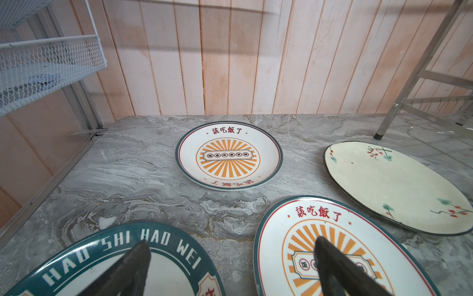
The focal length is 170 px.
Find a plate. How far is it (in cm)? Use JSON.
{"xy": [229, 155], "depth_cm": 32.6}
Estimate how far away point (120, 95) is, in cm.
41.9
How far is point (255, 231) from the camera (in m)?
0.22
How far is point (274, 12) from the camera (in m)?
0.38
